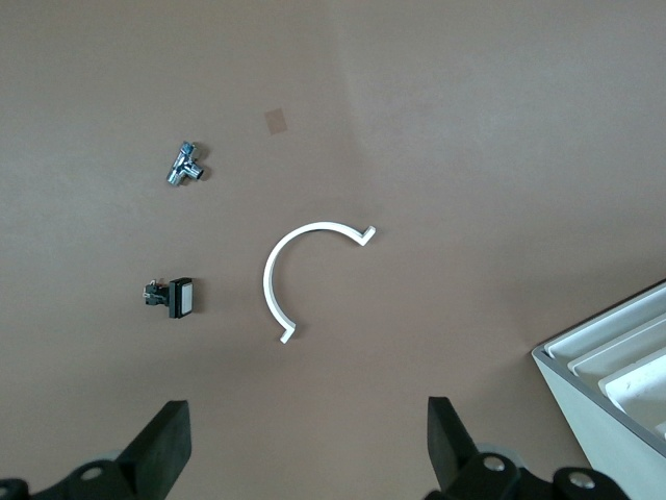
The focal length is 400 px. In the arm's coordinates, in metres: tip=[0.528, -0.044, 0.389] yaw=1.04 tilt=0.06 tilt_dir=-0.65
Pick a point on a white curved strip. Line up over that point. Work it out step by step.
White curved strip: at (317, 226)
Spot straight below the gripper: (331, 256)
Error right in the picture ≈ -0.017 m
Error up in the picture ≈ 0.042 m
Picture right, in the arm's axes = (cos(yaw), sin(yaw)) = (cos(1.04), sin(1.04)) = (0.506, 0.862)
Picture up, in the arm's axes = (-sin(yaw), cos(yaw)) = (-0.862, 0.506)
Move = error right × picture right + error up × picture up = -0.017 × (0.506, 0.862) + 0.042 × (-0.862, 0.506) = (-0.045, 0.007) m
Target = tip + move = (0.528, -0.044) + (-0.045, 0.007) = (0.483, -0.037) m
Length of the move = √((-0.045)² + 0.007²) = 0.046 m
Already lined up (within 0.02 m)? 0.046 ≥ 0.02, so no
